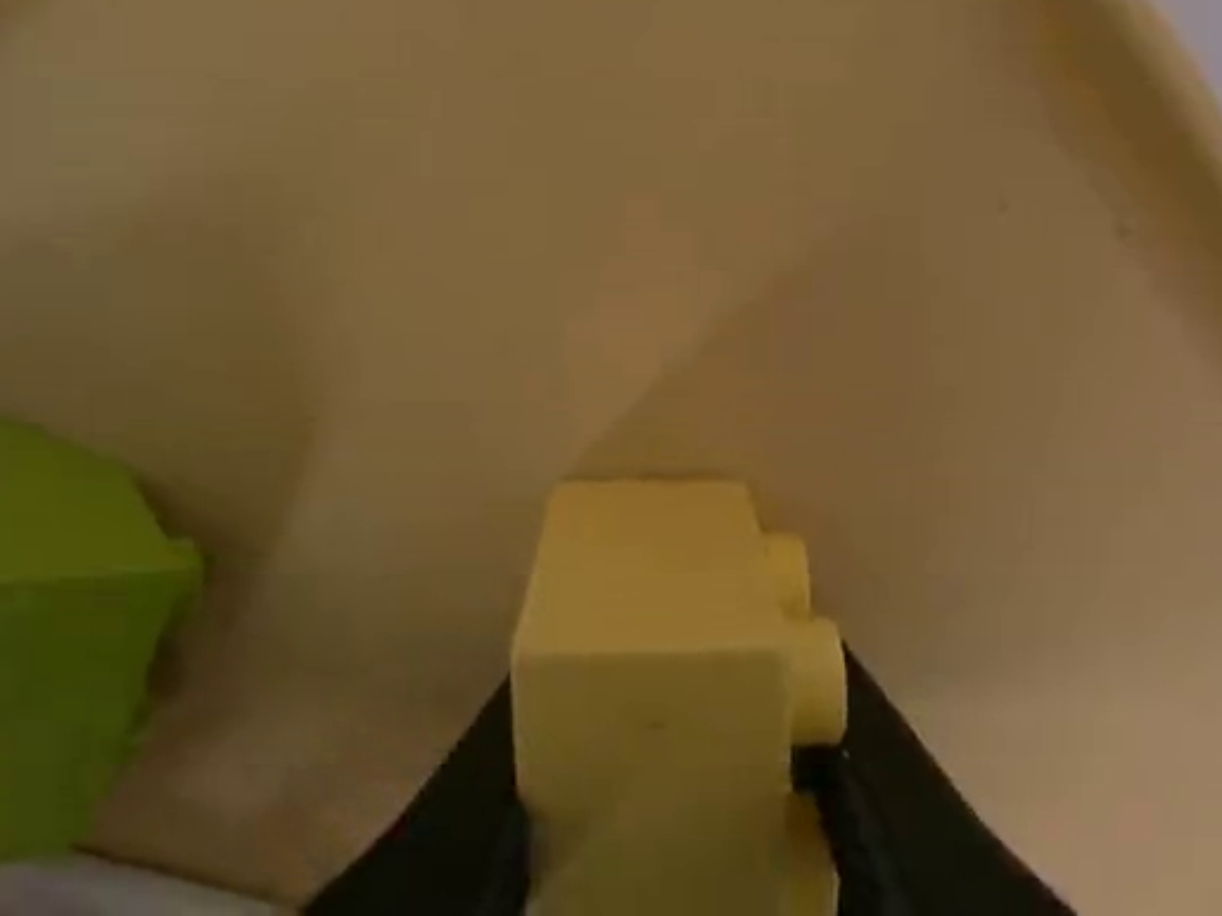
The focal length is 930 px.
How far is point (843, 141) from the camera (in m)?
0.088
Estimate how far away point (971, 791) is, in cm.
10.6
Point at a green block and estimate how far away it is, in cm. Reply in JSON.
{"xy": [46, 582], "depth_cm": 7.2}
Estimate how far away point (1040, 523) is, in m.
0.098
